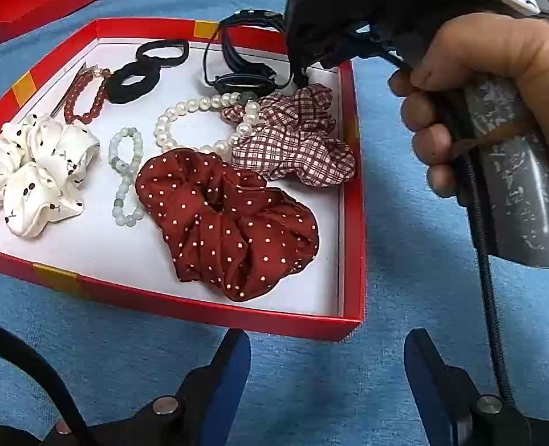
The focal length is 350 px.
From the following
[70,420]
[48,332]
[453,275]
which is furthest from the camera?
[453,275]

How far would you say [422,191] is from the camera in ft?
0.78

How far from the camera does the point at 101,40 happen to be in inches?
11.66

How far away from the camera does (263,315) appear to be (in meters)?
0.14

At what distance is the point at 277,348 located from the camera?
157mm

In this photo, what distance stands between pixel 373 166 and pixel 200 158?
0.431ft

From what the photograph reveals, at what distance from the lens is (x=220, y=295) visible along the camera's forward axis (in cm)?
16.1

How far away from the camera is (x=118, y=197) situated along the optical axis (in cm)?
18.6

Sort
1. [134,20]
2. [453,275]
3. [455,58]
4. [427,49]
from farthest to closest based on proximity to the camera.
[134,20], [453,275], [427,49], [455,58]

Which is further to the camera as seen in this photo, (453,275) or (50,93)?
(50,93)

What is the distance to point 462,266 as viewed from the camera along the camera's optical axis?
0.665 feet

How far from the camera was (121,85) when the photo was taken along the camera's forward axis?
0.784 ft

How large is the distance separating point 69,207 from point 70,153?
0.03m

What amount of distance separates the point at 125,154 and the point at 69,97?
91 mm

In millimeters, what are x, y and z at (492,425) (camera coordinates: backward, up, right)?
(-57, -45, 47)

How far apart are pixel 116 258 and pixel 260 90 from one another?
0.14 metres

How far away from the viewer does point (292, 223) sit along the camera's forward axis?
162 millimetres

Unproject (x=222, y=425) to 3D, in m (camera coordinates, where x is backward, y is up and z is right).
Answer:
(-0.082, -0.053, -0.016)

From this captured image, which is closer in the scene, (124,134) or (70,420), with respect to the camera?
(70,420)

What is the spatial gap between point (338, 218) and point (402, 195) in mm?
62

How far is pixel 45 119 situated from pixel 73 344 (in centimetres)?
13.2

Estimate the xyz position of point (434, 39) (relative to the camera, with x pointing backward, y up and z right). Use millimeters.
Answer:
(-103, 67, 54)

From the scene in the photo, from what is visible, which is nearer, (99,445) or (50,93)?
(99,445)
